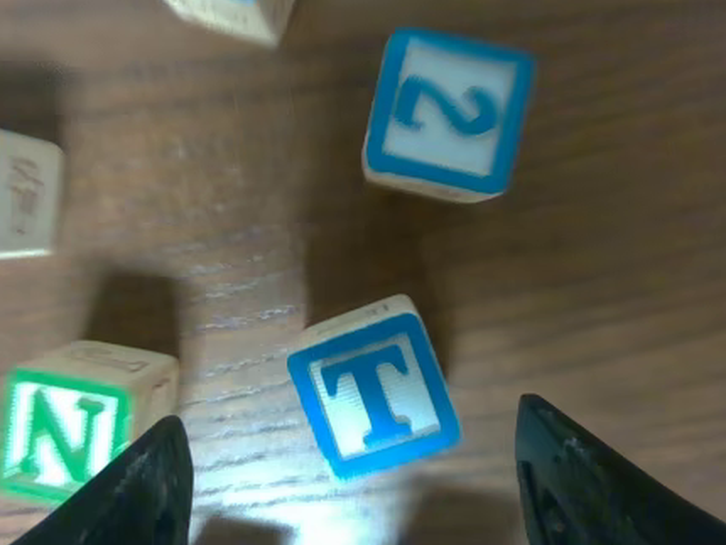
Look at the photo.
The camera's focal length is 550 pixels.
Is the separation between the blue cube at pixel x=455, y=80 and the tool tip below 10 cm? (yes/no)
Yes.
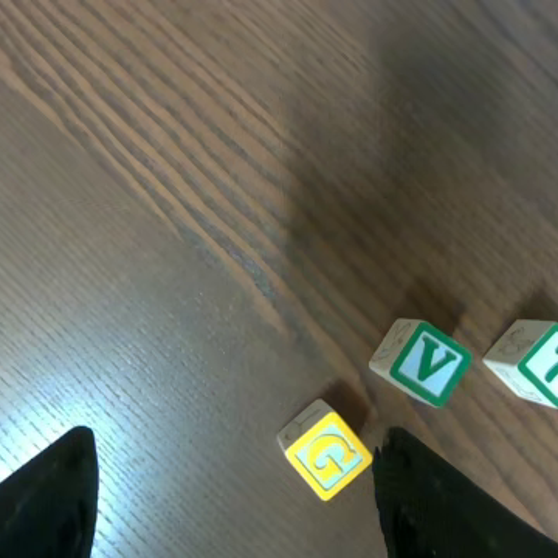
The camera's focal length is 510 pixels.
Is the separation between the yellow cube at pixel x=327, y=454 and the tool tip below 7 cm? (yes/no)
No.
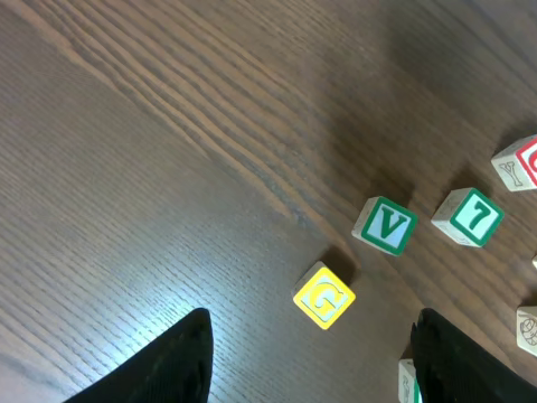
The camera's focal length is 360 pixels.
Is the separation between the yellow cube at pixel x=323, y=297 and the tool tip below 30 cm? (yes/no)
Yes.
